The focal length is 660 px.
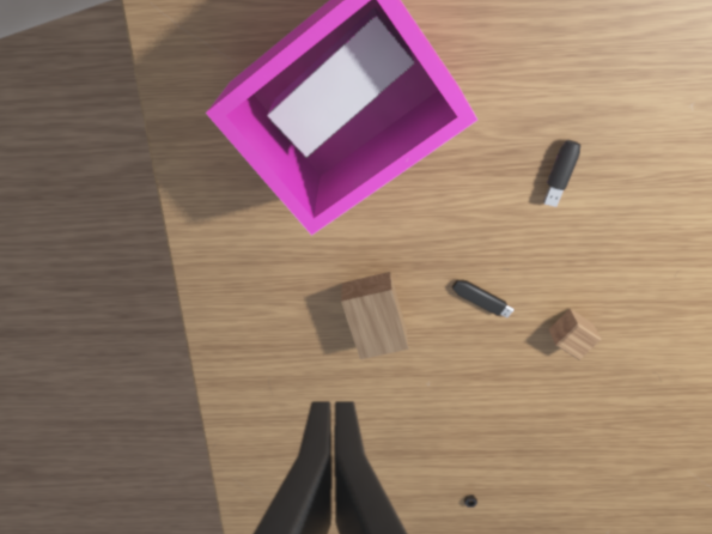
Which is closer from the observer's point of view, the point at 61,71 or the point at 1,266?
the point at 61,71

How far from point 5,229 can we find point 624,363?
1.27 m

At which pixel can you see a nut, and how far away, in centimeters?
(470, 503), 55.3 centimeters

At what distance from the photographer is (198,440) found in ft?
5.31

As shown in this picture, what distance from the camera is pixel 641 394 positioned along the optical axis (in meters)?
0.50

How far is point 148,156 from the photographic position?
1276 millimetres

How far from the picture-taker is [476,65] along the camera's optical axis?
388 millimetres

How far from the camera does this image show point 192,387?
1541 mm

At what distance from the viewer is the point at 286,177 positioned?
0.36m

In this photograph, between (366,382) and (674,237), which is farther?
(366,382)

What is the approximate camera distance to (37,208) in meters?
1.33

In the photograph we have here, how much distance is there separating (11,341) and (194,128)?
1.30 meters

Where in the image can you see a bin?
[366,135]

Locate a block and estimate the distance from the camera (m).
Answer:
(341,82), 0.352 m

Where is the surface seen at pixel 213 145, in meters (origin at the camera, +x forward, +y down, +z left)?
(0.411, -0.076, 0.089)

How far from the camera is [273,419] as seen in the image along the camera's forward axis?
0.52 metres

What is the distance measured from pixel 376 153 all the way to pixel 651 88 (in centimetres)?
17.0

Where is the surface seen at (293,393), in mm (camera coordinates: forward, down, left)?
(503, 96, 47)

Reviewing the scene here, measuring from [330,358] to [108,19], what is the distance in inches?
36.88

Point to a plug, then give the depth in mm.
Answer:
[561, 171], 405 mm

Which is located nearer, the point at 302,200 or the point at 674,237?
the point at 302,200
